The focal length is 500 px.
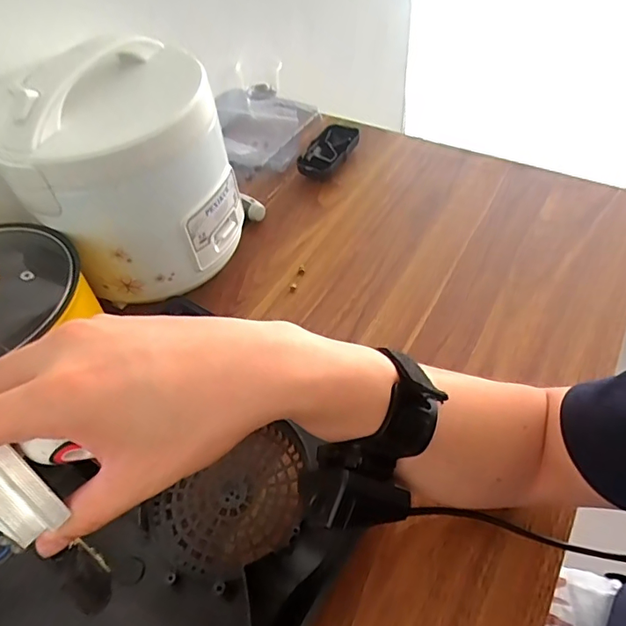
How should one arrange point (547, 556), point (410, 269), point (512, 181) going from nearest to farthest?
point (547, 556)
point (410, 269)
point (512, 181)

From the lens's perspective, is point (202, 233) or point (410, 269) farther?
point (410, 269)

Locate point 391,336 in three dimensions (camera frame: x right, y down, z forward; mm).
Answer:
(82, 24, 516)

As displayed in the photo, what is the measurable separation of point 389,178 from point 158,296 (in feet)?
1.149

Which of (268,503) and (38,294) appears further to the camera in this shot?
(38,294)

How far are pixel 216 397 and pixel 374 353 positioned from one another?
0.103 meters

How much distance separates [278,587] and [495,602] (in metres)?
0.154

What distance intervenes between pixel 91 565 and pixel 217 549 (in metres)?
0.135

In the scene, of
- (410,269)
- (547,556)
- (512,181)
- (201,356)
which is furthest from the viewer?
(512,181)

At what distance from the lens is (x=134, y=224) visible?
45.6cm

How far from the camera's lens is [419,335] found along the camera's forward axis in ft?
1.671

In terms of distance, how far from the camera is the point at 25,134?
405 millimetres

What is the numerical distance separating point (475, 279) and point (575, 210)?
0.167m

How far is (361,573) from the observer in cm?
36.9

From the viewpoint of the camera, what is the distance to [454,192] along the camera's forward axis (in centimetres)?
65.2

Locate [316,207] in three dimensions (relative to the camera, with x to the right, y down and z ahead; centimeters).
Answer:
(0.5, -14.0, 65.8)

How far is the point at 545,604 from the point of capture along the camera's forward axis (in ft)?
1.148

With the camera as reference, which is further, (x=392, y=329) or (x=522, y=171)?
(x=522, y=171)

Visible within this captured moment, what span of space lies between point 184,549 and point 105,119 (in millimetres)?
382

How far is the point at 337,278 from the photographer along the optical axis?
1.827ft

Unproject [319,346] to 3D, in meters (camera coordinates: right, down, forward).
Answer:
(0.003, 0.017, 0.251)

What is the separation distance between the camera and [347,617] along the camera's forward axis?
13.92 inches

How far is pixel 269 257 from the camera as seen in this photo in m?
0.602
